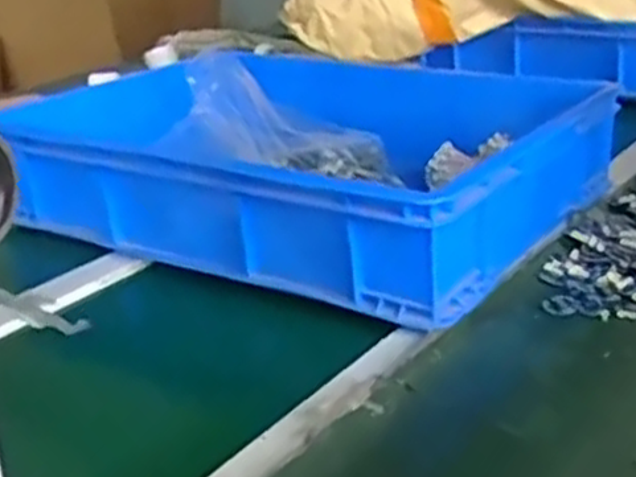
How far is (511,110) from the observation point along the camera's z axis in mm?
1146

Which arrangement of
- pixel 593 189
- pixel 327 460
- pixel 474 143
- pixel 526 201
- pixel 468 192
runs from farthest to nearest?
1. pixel 474 143
2. pixel 593 189
3. pixel 526 201
4. pixel 468 192
5. pixel 327 460

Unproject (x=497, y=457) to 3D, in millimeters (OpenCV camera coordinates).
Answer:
(117, 143, 578)

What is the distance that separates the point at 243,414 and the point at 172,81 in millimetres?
443

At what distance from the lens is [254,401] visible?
82.7 cm

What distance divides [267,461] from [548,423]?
7.58 inches

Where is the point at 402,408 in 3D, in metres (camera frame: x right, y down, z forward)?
(0.059, 0.118, 0.621)

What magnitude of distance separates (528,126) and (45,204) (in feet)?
1.96

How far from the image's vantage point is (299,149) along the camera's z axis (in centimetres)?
98.3

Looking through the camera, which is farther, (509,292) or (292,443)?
(509,292)

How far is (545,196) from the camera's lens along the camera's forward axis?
855mm

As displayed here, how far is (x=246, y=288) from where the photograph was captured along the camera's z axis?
33.21 inches

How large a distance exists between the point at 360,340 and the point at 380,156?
0.30 meters

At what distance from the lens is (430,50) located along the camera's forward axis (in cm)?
146.2

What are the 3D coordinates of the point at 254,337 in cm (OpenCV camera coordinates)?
(-5.8, 9.1, 83.5)

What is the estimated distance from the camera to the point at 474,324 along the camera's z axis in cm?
71.8

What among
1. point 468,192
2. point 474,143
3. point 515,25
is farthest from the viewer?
point 515,25

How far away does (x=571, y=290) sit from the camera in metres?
0.78

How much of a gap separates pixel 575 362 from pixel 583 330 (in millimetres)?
57

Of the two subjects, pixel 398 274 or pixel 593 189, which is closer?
pixel 398 274

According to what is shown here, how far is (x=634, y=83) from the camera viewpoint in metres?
1.24

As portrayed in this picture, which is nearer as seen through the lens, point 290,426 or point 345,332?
point 290,426

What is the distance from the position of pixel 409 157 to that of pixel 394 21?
21.1 centimetres
